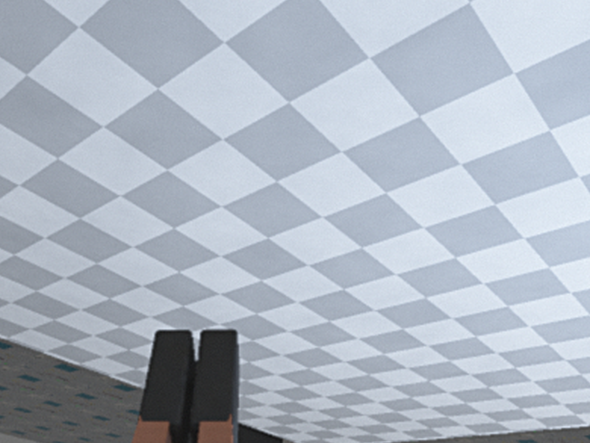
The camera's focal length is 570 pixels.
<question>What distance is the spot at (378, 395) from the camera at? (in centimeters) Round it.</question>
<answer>74 cm</answer>
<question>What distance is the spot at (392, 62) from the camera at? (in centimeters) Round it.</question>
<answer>28 cm</answer>
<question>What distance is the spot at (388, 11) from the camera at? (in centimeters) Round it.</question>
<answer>26 cm</answer>
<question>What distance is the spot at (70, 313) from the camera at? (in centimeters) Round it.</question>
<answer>57 cm</answer>
